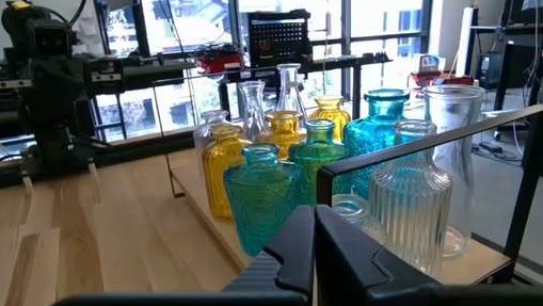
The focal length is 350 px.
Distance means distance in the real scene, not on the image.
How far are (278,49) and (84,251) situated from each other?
228.0cm

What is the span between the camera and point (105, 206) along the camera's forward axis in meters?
0.535

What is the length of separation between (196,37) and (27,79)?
334.9 cm

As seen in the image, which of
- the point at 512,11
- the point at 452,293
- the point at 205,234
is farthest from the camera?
the point at 512,11

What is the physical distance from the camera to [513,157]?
105.09 inches

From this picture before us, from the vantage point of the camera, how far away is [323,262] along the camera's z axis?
85 mm

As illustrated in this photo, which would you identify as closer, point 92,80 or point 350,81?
point 92,80

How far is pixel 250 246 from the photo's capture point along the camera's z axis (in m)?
0.311

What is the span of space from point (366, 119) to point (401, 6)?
5104 mm

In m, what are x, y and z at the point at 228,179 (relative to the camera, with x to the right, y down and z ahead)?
(-0.037, 0.023, 0.303)

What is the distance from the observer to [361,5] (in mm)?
4554

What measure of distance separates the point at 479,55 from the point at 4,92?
5.515 metres

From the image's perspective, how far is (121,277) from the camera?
1.225 ft

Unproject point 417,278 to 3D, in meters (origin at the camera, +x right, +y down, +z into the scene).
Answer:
(0.026, 0.022, 0.060)

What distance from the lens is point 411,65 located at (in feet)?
16.388

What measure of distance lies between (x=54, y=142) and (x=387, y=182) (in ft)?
2.059

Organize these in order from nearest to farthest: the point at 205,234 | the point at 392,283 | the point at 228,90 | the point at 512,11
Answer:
the point at 392,283, the point at 205,234, the point at 228,90, the point at 512,11

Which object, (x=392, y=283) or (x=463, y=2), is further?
(x=463, y=2)

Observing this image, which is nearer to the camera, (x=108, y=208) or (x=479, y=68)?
(x=108, y=208)

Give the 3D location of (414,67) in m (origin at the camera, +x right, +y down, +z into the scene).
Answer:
(2.080, -1.238, 4.993)

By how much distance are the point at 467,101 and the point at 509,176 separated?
260.1 centimetres

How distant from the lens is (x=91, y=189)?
0.600 m

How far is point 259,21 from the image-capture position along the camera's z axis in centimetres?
240.3
